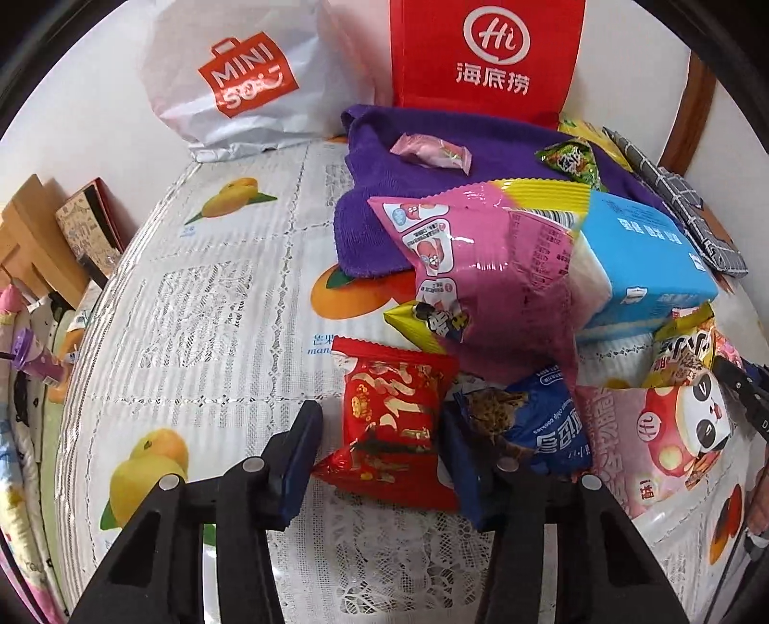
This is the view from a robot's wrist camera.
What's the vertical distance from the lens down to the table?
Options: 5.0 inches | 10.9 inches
5.0 inches
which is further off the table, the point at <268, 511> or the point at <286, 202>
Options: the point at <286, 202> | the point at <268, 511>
the point at <268, 511>
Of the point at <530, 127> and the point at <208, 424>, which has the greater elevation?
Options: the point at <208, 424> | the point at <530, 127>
the point at <530, 127>
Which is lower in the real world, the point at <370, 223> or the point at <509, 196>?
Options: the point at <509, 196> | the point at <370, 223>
the point at <370, 223>
